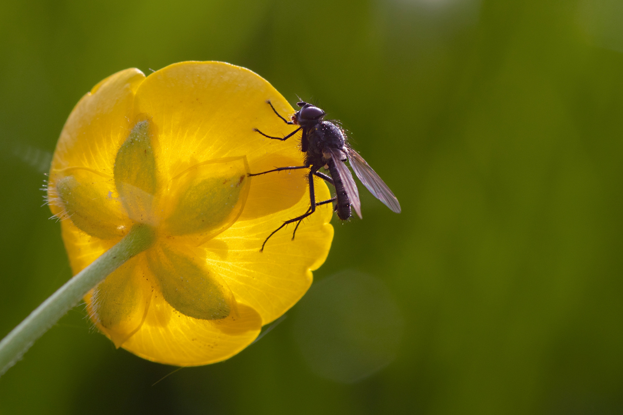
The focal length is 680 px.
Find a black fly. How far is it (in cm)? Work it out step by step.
Location: (334, 161)
Edge pixels: (270, 100), (394, 211)
Size in the image = sqrt((394 - 270)^2 + (211 - 100)^2) = 166 px
Physical size ≈ 1.1 cm
Depth = focal length * physical size / size in the image = 680 * 1.1 / 166 = 4.5 cm
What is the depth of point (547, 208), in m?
0.055
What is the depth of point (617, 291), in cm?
5.3
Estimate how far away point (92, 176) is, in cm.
3.5
